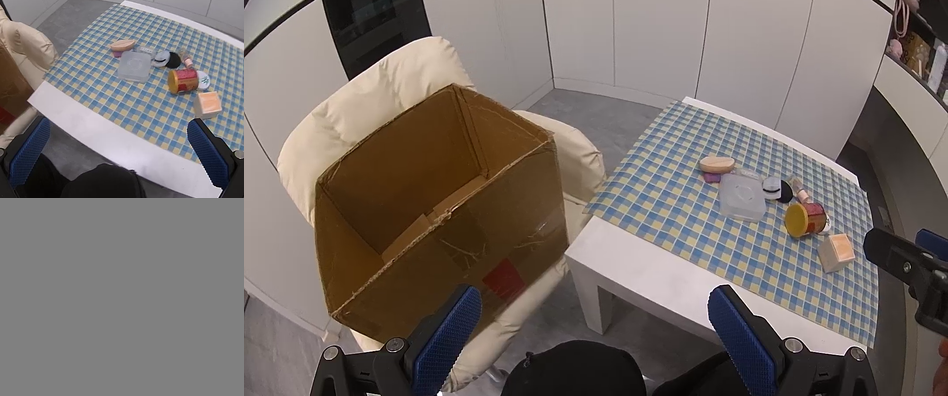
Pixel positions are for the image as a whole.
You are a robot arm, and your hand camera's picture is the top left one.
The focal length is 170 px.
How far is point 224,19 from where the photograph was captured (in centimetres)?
105.1

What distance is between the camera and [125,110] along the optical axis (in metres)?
0.387

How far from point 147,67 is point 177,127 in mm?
167

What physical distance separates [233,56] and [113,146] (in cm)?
46.4

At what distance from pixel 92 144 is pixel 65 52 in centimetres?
29.7

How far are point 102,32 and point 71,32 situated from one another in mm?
826

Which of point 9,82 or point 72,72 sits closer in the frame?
point 9,82

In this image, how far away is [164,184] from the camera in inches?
12.08

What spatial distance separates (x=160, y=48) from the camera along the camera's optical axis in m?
0.471

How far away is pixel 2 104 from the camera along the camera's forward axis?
35.4 cm

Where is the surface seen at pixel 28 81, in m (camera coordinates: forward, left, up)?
(0.492, 0.317, 0.051)

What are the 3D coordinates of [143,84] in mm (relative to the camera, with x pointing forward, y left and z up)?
(417, -55, 38)

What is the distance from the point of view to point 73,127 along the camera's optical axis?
0.370 metres

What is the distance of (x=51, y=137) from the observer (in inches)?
32.26

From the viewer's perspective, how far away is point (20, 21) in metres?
1.056

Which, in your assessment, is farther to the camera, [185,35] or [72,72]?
[185,35]

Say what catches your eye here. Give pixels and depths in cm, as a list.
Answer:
- checked table (90,130): 36.8 cm
